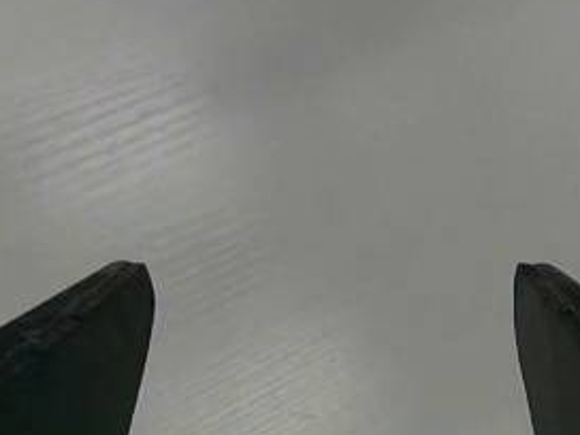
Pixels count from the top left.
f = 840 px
Q1. camera to the spot at pixel (433, 269) distance pls
Give it in cm. Answer in JSON.
A1. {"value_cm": 37.1}

Q2. Distance of the spot at pixel (246, 146) from the lens in cm? Answer in JSON.
A2. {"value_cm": 33.3}

Q3. how far away is the spot at pixel (218, 35) from the camera in this shot
Give it in cm. Answer in JSON.
A3. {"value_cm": 32.9}

Q4. Report the depth value at the spot at pixel (534, 316). Give it in cm. Answer in JSON.
A4. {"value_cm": 12.9}

Q5. Can you measure the spot at pixel (86, 387) to the spot at pixel (246, 146) in cm? Answer in JSON.
A5. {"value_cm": 22.2}

Q6. From where this photo was taken, how far away is the spot at pixel (86, 387) in cm? Answer in JSON.
A6. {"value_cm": 11.8}

